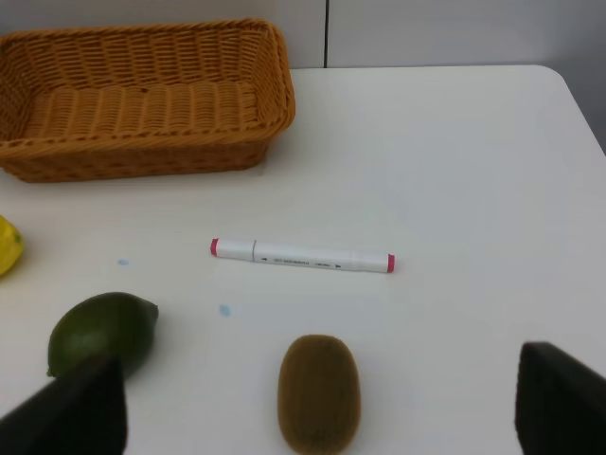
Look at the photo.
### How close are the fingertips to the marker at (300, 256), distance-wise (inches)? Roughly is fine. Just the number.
14

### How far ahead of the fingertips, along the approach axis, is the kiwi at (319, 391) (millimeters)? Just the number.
193

